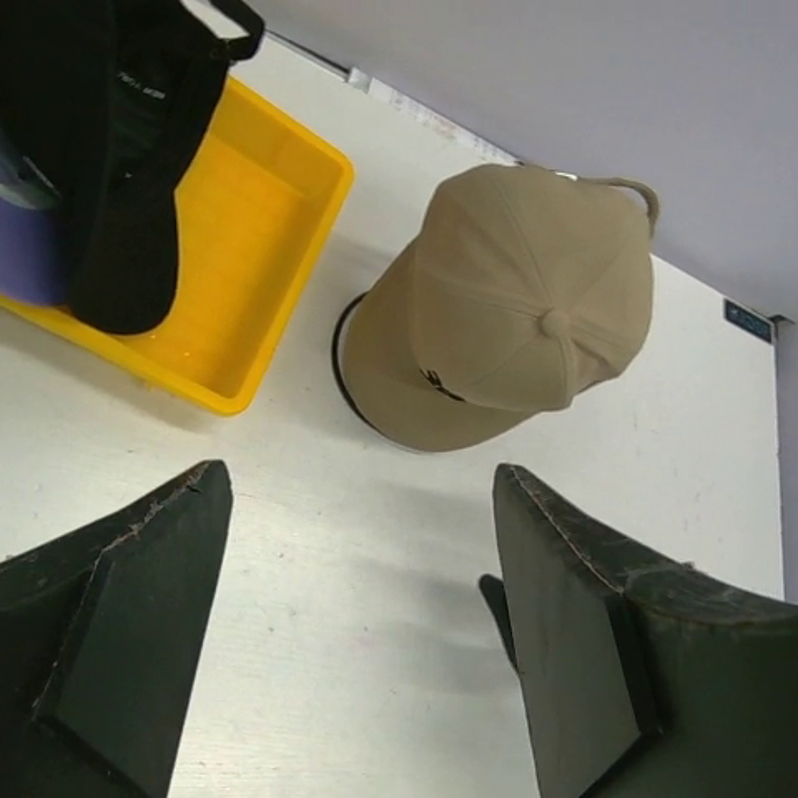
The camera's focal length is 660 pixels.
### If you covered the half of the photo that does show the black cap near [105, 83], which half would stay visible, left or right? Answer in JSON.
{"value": "right"}

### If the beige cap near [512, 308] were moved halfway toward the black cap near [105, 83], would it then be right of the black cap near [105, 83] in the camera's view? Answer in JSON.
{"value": "yes"}

